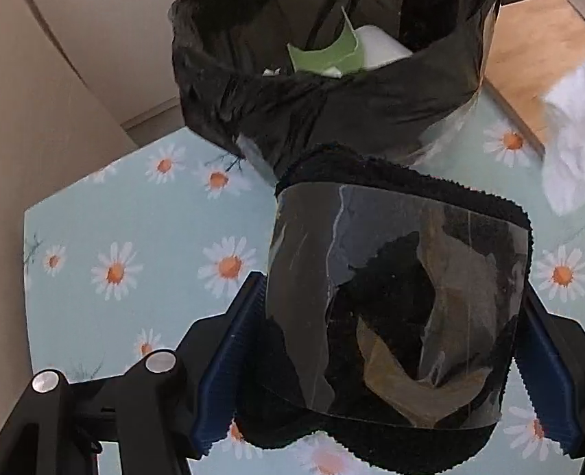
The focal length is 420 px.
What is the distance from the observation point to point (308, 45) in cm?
43.2

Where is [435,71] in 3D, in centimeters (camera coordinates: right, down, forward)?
(8.3, -9.7, 22.5)

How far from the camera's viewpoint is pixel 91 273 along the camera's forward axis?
429 mm

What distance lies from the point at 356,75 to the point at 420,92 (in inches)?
1.87

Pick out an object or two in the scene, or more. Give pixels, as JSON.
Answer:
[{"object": "black bag", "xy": [336, 49]}]

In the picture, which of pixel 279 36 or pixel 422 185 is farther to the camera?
pixel 279 36

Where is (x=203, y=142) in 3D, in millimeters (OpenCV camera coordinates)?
(-104, -103, 467)

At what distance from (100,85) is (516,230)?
5.103 feet

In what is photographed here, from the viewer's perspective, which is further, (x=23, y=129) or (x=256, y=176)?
(x=23, y=129)

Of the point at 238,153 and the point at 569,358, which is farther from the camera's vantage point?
the point at 238,153

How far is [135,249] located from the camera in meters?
0.429

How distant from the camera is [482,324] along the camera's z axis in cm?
8.2

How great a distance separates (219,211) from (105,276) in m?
0.147

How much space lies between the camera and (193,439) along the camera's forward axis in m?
0.070

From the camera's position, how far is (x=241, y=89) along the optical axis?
246 mm

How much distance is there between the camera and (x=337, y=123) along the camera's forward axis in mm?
241

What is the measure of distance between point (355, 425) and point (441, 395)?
19 mm

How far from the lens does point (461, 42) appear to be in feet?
0.717
